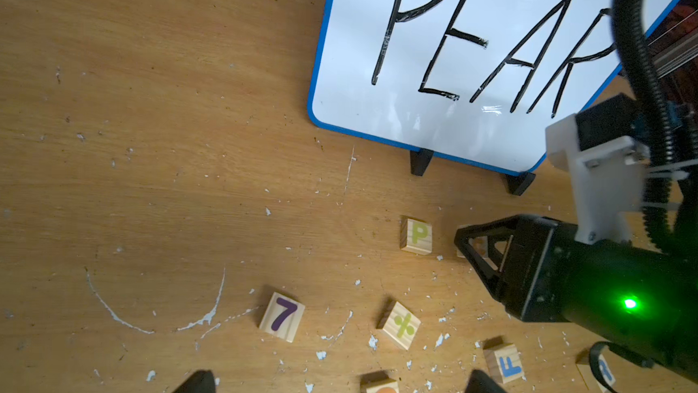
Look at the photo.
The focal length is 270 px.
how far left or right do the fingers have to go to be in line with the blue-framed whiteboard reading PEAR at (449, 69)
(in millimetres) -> Around 117 millimetres right.
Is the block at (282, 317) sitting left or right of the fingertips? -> Left, no doubt.
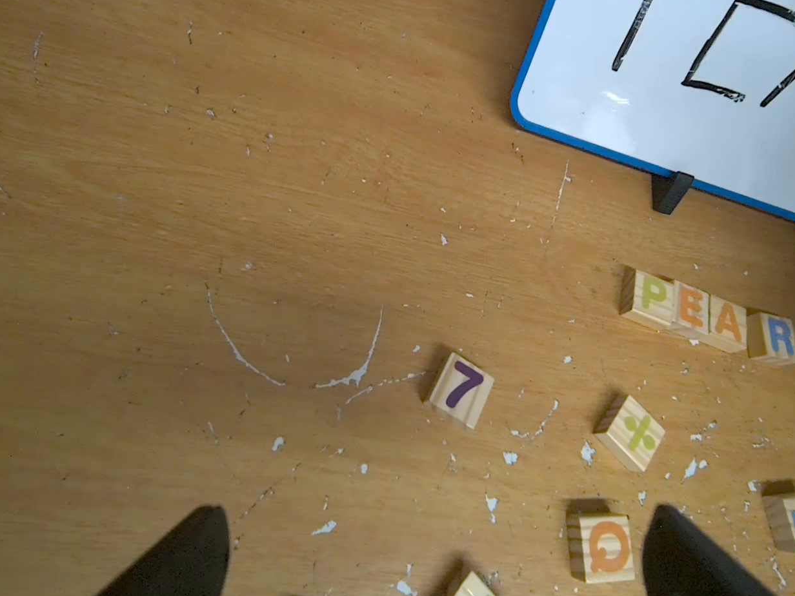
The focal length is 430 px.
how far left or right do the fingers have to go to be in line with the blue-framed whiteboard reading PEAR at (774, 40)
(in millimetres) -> Around 224 millimetres right.
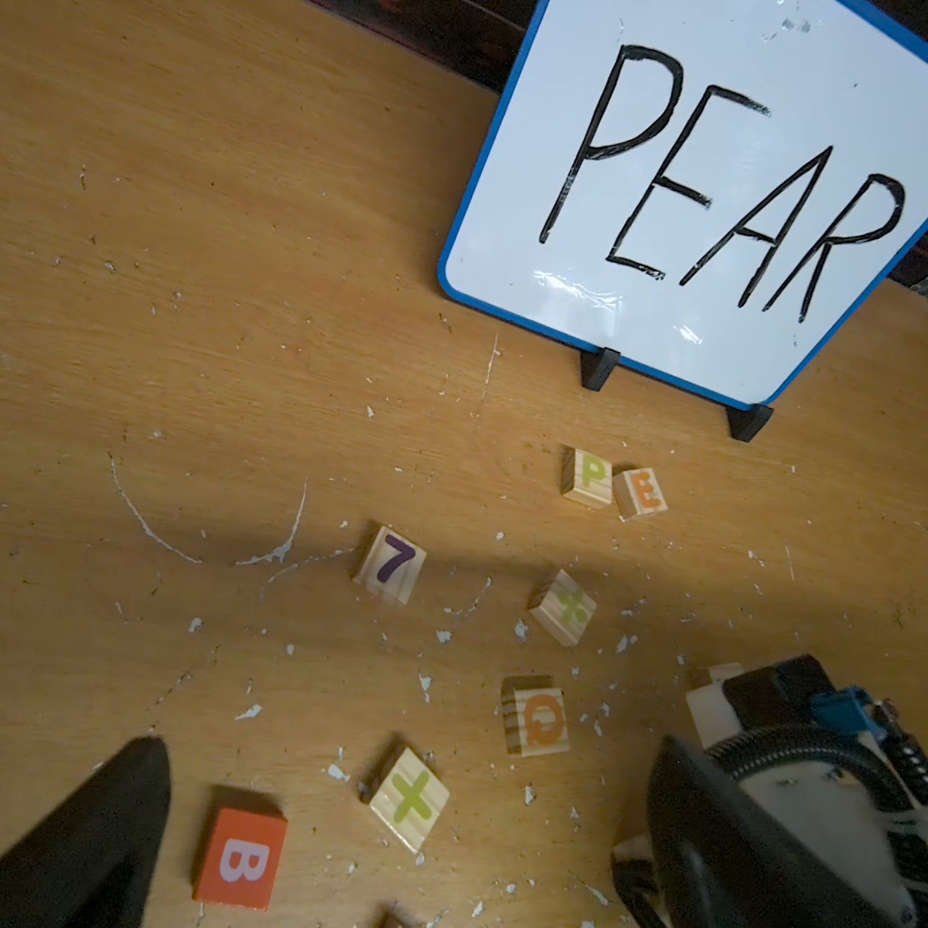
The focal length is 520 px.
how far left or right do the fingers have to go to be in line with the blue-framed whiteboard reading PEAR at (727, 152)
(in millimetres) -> Around 207 millimetres right.
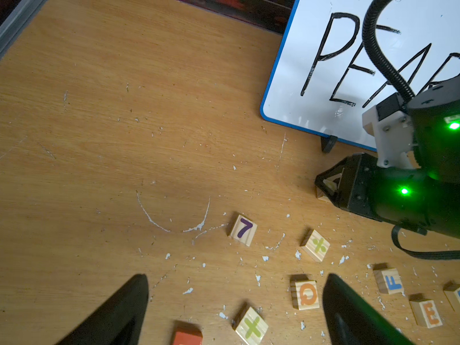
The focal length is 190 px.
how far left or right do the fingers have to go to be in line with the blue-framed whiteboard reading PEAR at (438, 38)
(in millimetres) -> Around 288 millimetres right.
